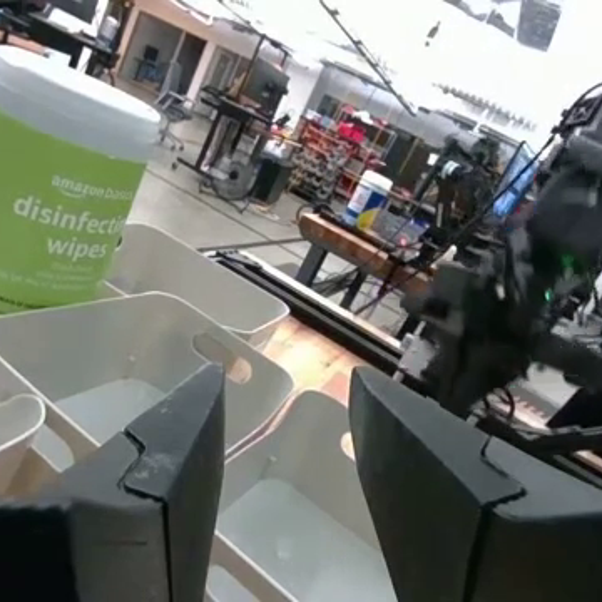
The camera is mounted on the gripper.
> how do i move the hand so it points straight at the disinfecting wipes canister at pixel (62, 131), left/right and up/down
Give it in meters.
Left 0.110 m / up 0.044 m.
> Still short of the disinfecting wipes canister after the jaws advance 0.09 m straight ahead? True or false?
True.
